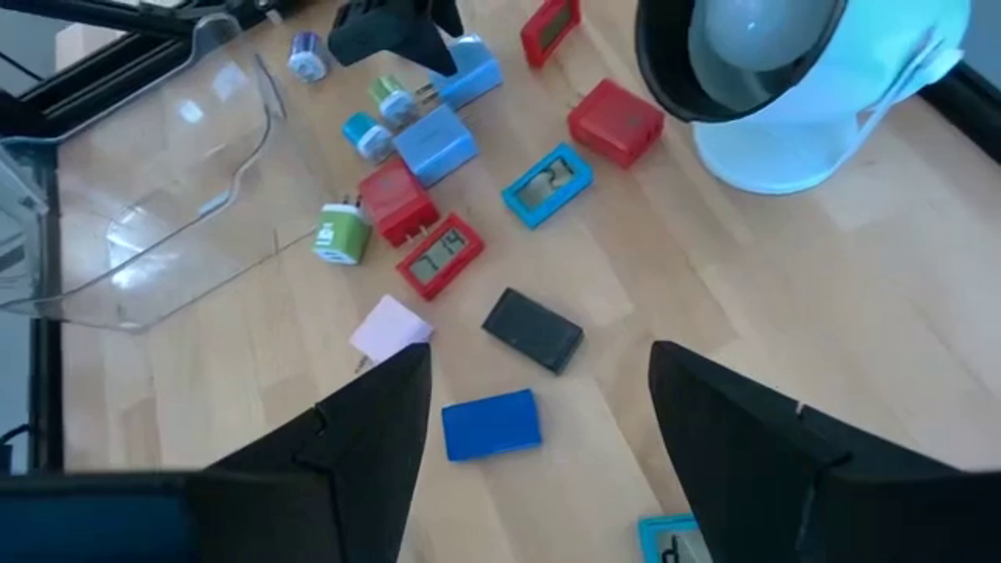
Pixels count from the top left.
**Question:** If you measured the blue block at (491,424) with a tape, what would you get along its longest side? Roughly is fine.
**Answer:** 6 cm

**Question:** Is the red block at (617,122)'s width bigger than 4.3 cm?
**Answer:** yep

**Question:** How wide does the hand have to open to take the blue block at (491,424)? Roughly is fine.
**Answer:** 3 cm

